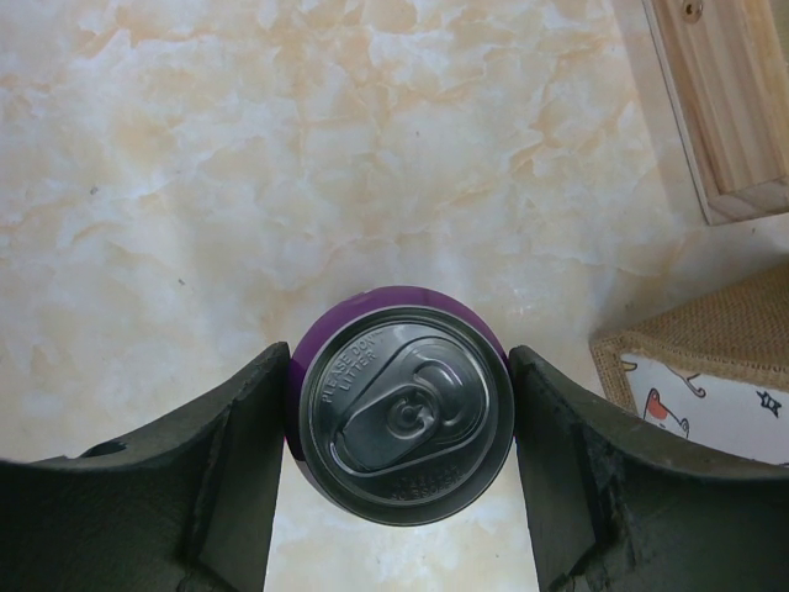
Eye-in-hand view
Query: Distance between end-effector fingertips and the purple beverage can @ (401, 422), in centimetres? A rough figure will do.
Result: About 3 centimetres.
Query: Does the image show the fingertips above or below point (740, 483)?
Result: Above.
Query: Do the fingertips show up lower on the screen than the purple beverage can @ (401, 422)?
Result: No.
